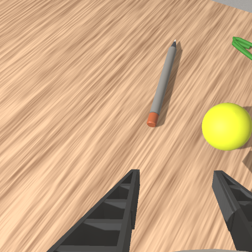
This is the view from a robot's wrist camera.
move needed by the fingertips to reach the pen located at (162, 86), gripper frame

Shift 0.2 inches to the left, 0.8 inches up and 5.5 inches forward.

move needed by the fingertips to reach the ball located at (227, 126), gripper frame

Shift 1.8 inches to the right, 0.1 inches up and 2.7 inches forward.

